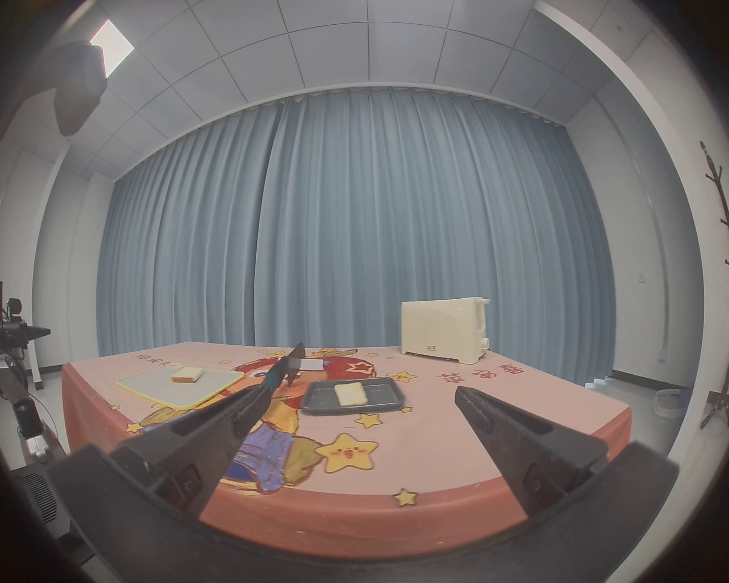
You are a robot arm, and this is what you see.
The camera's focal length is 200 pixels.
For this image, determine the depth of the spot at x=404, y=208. Close to 1180 mm.
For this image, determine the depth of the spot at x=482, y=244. Close to 1155 mm.
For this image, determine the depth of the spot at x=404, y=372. Close to 412 mm.
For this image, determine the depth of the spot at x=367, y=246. Close to 1176 mm.
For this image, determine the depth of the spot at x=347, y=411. Close to 250 mm.
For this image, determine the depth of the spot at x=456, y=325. Close to 444 mm.
